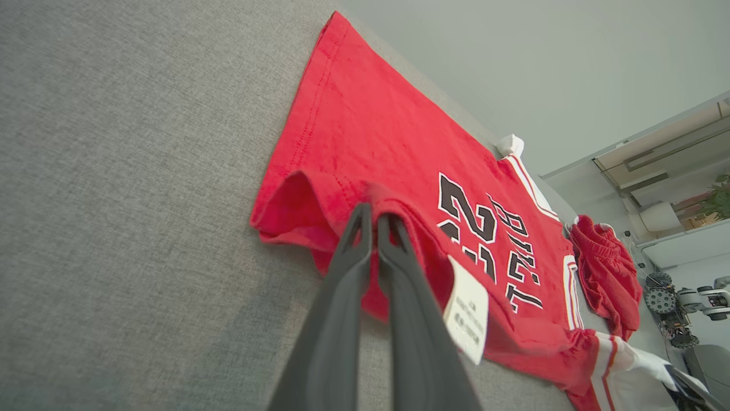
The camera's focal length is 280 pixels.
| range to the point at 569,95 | 26.5 inches |
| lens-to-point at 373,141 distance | 8.5 inches |
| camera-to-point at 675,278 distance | 95.7 inches |
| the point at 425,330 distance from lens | 2.4 inches |
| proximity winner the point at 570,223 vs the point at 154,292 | the point at 154,292 |
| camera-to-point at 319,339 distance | 2.3 inches |
